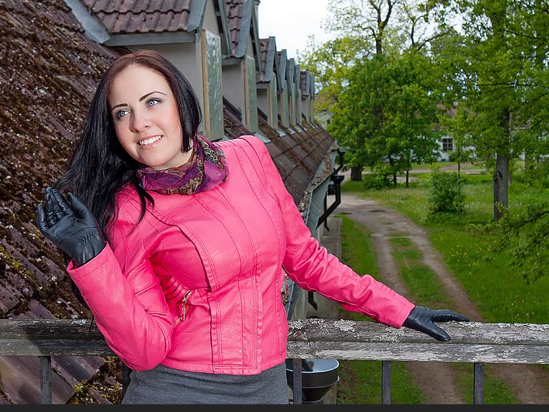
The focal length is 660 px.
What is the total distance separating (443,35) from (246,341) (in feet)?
127

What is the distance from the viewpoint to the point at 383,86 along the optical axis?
1425 inches

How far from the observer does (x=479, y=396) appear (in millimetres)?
1893

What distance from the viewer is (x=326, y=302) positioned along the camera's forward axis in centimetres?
1476

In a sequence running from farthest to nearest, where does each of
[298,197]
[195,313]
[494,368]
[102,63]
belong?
[494,368] → [298,197] → [102,63] → [195,313]

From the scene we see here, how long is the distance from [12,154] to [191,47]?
2.92 m

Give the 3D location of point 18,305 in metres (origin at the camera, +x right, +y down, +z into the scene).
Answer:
(-1.02, 0.40, 2.64)

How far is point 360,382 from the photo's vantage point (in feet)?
33.1

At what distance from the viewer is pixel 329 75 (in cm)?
4182

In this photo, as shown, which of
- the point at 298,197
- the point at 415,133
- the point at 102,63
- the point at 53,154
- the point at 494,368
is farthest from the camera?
the point at 415,133

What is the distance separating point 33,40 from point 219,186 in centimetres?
441

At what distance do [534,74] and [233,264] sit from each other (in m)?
7.43

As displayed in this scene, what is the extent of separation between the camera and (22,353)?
1.96m

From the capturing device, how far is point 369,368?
35.5 feet

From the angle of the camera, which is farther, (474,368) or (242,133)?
(242,133)

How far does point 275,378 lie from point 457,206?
84.3ft

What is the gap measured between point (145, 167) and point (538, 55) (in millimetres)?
7518

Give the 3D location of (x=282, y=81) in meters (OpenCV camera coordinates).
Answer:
(0.18, -2.78, 14.81)

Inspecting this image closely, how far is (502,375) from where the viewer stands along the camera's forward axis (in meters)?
10.1

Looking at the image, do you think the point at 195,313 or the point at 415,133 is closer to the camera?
the point at 195,313

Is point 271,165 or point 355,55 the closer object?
point 271,165

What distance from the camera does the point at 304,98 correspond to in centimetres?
2479

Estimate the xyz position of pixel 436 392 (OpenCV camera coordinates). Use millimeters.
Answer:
(2294, 2641, 9459)
